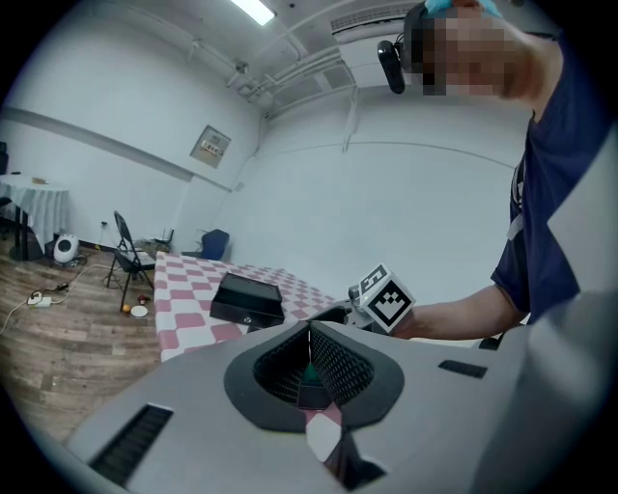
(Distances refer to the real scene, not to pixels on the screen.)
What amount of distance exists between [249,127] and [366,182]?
2.363 metres

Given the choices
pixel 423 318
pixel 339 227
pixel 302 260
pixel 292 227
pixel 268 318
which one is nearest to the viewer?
pixel 423 318

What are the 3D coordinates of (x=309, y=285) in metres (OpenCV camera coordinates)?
(0.013, 0.305, 1.168)

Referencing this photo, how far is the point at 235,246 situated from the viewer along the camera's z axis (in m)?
1.956

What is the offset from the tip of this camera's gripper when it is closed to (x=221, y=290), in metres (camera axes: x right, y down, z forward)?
(-0.318, 0.101, 0.358)

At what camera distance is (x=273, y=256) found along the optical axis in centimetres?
149.5

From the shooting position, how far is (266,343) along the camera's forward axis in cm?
7.3

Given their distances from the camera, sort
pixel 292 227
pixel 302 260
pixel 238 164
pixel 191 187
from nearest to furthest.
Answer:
pixel 302 260
pixel 292 227
pixel 191 187
pixel 238 164

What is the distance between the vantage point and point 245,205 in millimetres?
2006

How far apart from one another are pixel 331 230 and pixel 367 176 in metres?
0.541

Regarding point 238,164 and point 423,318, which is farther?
point 238,164

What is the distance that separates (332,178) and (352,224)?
498mm

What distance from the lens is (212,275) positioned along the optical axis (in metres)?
0.655

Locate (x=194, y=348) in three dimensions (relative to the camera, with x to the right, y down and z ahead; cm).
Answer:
(-26.3, 23.5, 24.6)

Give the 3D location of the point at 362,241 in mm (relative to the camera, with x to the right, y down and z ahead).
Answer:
(398, -46, 1022)

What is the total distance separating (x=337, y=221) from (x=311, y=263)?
416 millimetres

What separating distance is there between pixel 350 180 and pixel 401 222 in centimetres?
55.3

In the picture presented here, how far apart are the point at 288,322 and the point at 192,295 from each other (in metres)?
0.373

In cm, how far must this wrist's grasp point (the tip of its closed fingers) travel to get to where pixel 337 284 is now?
101.2

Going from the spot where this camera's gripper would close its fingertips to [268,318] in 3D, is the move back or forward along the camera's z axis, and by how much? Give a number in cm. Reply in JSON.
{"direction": "forward", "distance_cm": 33.6}

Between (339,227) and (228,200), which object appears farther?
(228,200)

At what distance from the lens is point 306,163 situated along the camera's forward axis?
4.852 feet

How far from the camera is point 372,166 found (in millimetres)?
1062

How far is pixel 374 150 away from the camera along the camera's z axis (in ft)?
3.511

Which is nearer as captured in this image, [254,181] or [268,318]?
[268,318]

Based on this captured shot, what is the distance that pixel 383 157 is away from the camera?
3.331ft

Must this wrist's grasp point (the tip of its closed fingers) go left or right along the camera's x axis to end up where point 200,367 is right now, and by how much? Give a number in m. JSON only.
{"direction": "left", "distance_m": 0.056}
